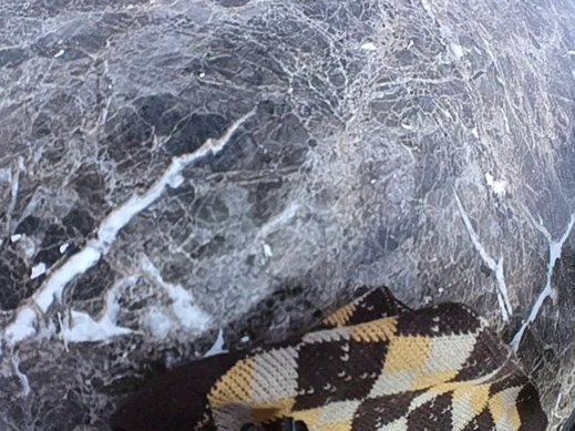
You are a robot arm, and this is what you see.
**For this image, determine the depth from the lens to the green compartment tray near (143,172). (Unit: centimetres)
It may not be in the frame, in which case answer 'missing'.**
missing

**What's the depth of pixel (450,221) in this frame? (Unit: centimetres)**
15.6cm

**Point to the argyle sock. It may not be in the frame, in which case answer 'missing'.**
(386,393)

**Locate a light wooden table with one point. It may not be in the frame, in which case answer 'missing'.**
missing

